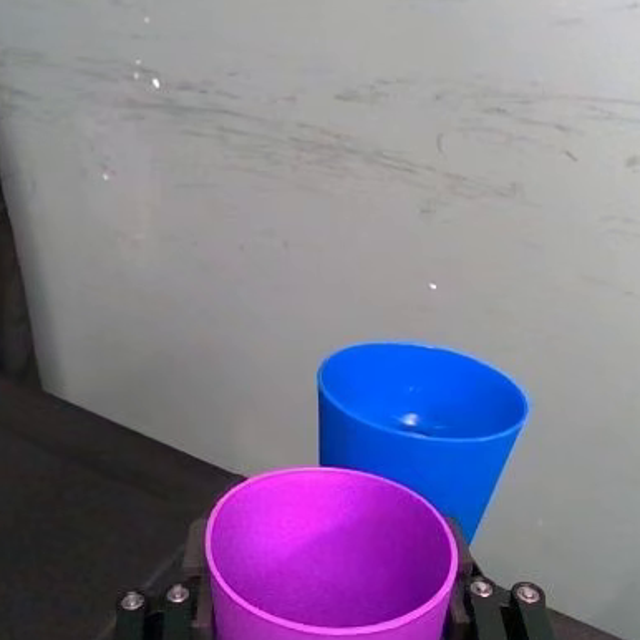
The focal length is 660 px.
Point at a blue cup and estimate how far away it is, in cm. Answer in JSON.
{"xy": [426, 418], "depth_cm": 21.8}
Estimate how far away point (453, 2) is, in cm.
49.5
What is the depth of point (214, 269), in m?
0.740
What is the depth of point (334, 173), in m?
0.608
